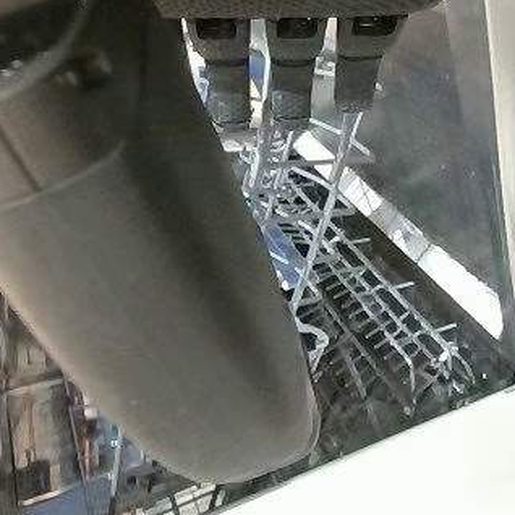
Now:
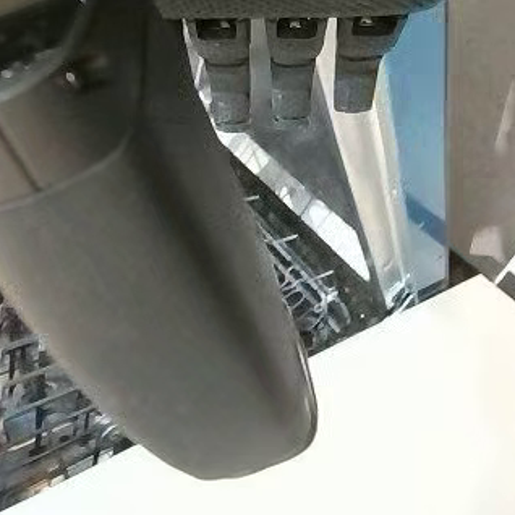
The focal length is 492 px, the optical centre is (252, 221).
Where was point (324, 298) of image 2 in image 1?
[445, 354]
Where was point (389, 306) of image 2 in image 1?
out of view
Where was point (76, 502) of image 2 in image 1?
out of view
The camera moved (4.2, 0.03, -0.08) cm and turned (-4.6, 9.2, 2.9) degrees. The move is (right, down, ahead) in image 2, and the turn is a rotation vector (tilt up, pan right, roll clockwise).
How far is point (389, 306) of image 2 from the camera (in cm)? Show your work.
In image 1: out of view, so can't triangulate
Depth by eye ≈ 53.3 cm
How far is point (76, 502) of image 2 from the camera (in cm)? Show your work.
In image 1: out of view, so can't triangulate
Depth by eye ≈ 34.0 cm
